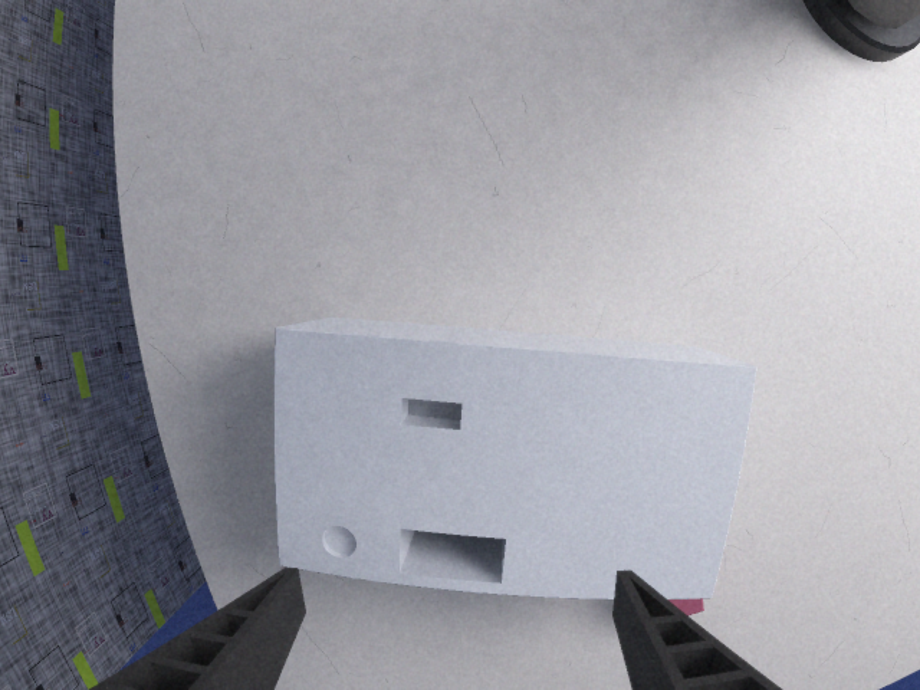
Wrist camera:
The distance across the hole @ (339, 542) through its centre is 1.4 centimetres.
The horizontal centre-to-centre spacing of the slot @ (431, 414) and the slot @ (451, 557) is 5.8 centimetres.
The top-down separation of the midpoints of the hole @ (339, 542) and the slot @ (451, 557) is 4.5 centimetres.
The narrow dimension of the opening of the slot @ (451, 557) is 2.0 centimetres.
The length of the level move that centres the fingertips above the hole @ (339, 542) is 5.8 centimetres.
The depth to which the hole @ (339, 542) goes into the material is 0.3 centimetres.
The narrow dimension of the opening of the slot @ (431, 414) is 1.0 centimetres.
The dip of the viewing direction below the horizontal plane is 82 deg.
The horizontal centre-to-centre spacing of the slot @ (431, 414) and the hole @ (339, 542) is 6.6 centimetres.
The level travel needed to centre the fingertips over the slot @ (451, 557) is 2.9 centimetres.
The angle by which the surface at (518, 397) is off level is 0 deg.
